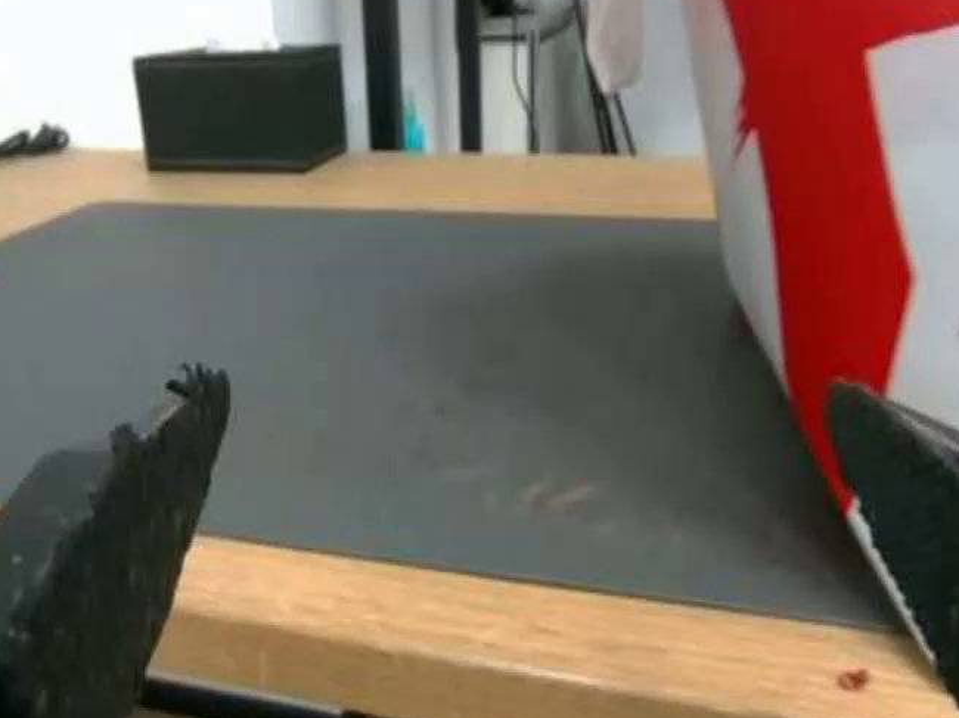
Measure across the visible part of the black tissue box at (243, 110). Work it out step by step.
Real span ≈ 22.7 cm
Edges: (140, 114), (342, 107)
Span in the image = √((342 − 140)² + (114 − 107)²) = 202 px
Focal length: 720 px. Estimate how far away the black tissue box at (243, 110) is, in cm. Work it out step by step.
Depth = focal length × real span / span in the image = 720 × 22.7 / 202 = 80.9 cm
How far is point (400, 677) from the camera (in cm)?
24.9
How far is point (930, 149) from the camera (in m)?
0.190
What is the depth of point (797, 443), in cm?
32.3
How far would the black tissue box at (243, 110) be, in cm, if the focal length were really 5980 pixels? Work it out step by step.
Depth = focal length × real span / span in the image = 5980 × 22.7 / 202 = 672.0 cm
